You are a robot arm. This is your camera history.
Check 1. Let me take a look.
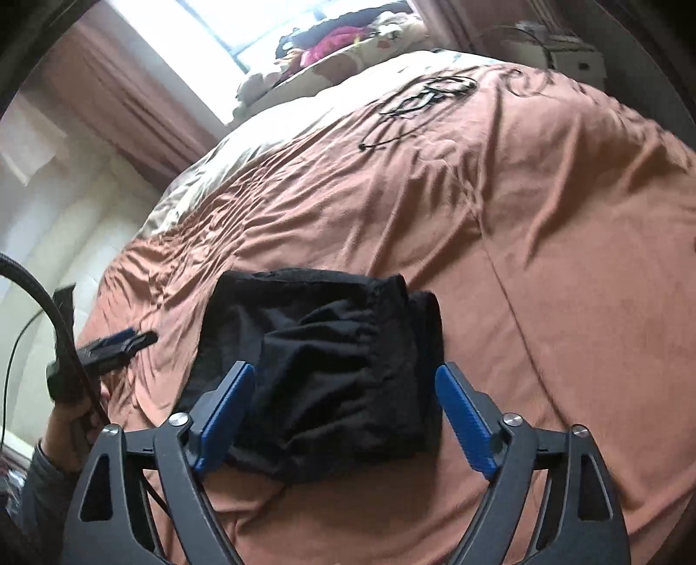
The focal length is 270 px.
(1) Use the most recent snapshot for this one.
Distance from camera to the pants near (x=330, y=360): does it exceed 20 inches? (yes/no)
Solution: no
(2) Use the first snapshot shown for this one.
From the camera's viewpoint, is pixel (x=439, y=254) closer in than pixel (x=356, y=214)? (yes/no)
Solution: yes
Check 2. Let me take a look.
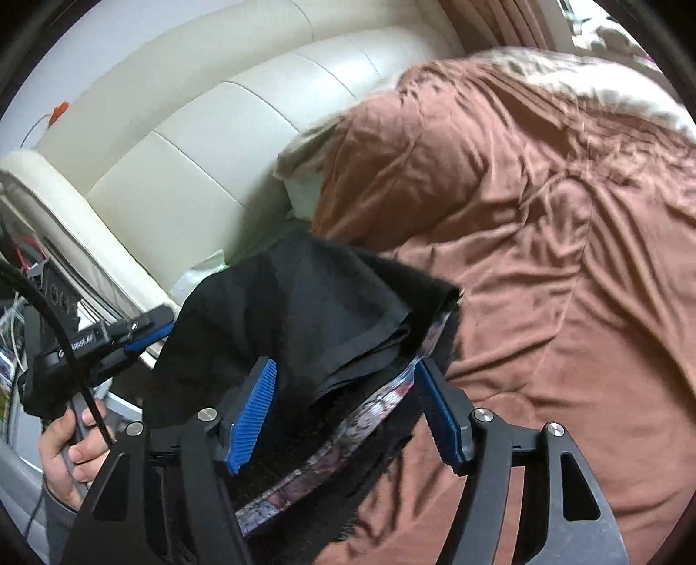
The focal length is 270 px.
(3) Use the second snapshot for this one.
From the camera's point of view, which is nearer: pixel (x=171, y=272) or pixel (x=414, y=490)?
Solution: pixel (x=414, y=490)
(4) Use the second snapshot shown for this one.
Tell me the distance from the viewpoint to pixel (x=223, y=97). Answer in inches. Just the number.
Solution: 17.8
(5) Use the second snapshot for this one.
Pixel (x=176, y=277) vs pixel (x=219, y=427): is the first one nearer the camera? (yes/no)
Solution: no
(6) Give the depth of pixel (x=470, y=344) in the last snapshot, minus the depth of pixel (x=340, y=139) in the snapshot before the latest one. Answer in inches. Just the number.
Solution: -12.7
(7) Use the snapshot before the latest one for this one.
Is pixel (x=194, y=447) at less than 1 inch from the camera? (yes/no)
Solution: no
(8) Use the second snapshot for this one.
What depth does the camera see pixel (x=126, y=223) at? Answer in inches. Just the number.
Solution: 16.3
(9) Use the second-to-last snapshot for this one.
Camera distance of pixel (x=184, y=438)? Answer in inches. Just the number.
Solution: 2.5
